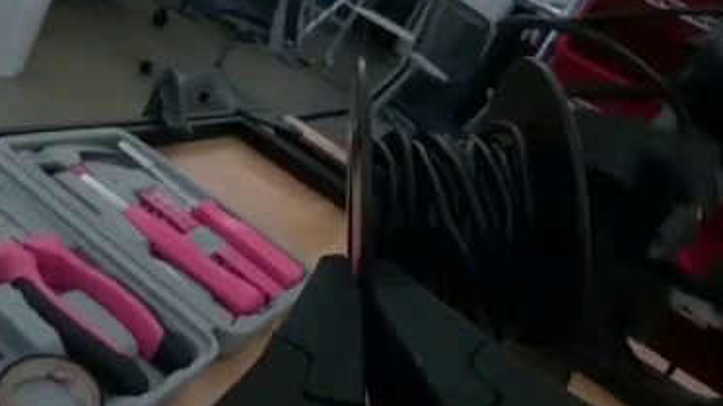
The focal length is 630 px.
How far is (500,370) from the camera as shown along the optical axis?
0.227 feet

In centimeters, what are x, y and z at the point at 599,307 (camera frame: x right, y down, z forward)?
(12.0, 5.3, 33.3)

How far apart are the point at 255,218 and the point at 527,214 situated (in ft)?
1.310

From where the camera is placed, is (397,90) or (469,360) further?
(397,90)

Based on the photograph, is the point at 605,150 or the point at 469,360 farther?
the point at 605,150

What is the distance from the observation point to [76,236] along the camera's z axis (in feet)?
1.106

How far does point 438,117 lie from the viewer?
329.0 cm

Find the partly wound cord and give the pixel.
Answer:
(459,203)

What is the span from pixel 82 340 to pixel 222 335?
78 mm

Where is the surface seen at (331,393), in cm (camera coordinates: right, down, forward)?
(-0.3, 1.9, 6.3)

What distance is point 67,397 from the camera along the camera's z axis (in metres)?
0.250

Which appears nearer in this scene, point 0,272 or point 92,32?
point 0,272

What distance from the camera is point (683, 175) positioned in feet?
1.037

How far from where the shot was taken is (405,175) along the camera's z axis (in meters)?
0.140

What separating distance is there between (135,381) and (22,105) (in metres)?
2.296

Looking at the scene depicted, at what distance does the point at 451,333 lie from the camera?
78mm

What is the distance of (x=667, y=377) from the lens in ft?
2.024

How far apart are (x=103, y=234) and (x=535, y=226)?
0.913 ft
